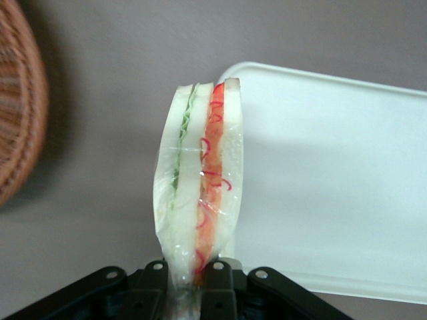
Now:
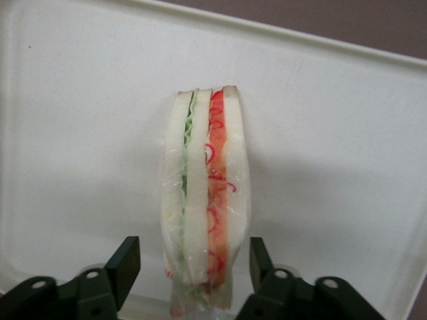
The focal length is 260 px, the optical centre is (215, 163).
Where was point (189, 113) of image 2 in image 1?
moved
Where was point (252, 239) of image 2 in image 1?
on the gripper
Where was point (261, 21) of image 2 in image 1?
[400, 84]
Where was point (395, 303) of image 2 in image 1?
out of view
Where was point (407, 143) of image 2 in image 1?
out of view
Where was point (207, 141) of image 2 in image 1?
moved
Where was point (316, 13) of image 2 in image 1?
out of view
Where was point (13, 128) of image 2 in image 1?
hidden
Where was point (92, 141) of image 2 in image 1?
[275, 170]
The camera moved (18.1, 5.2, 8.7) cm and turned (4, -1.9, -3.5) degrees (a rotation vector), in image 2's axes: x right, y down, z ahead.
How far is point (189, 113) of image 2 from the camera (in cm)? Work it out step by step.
Same point in image 1: it moved, so can't triangulate
Depth by eye: about 18.3 cm
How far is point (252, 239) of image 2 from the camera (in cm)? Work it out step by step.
Same point in image 1: it moves with the camera, so can't triangulate
Depth by eye: about 14.9 cm
